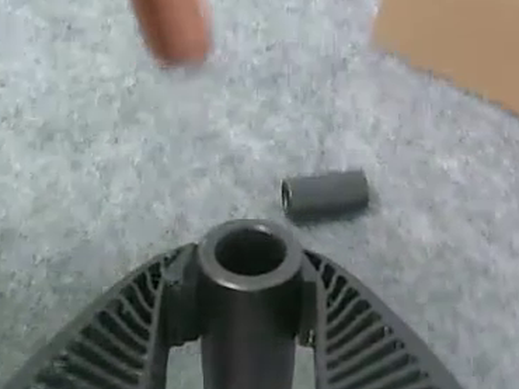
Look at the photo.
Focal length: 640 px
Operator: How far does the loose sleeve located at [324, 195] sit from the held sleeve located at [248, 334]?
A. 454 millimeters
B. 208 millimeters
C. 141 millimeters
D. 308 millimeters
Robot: C.
